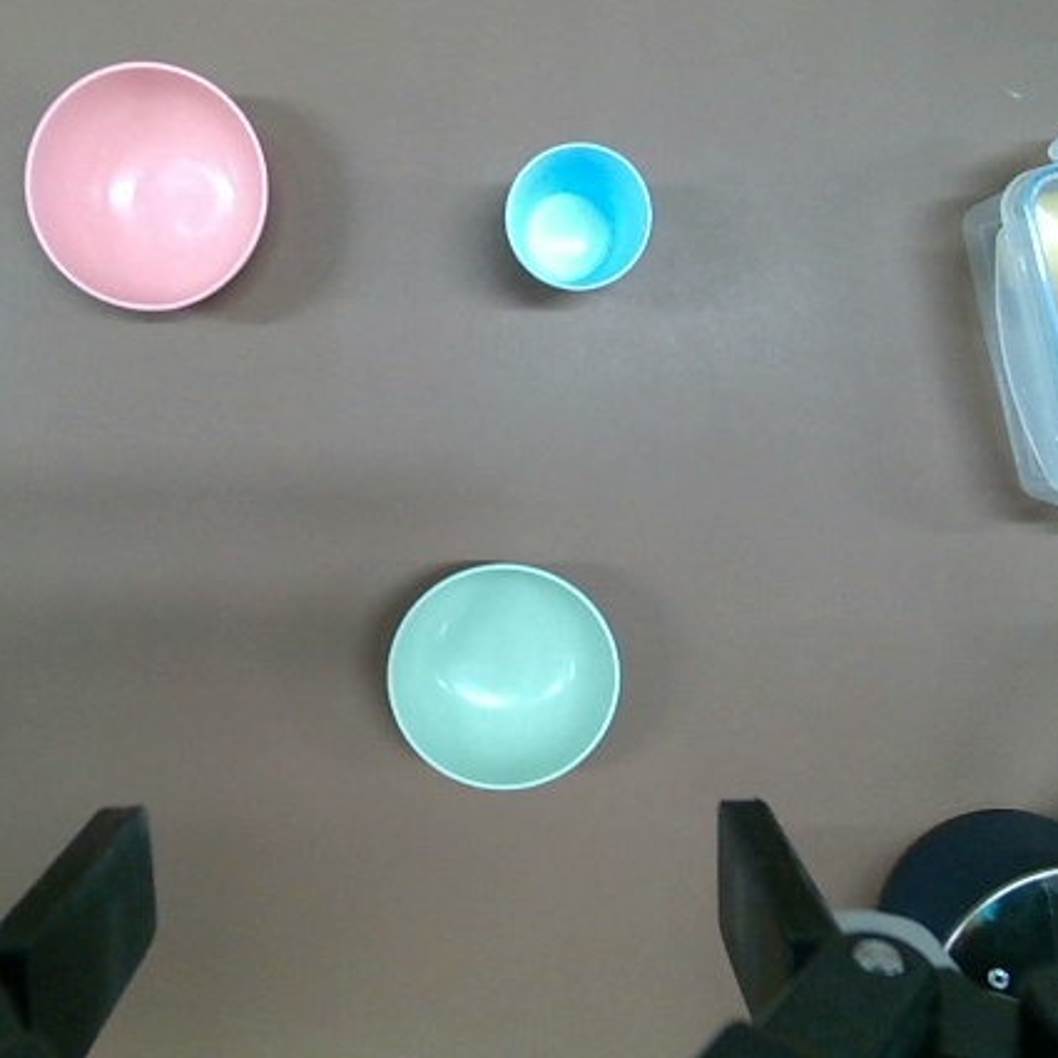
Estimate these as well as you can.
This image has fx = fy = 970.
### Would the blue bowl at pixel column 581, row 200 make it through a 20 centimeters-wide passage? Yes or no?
Yes

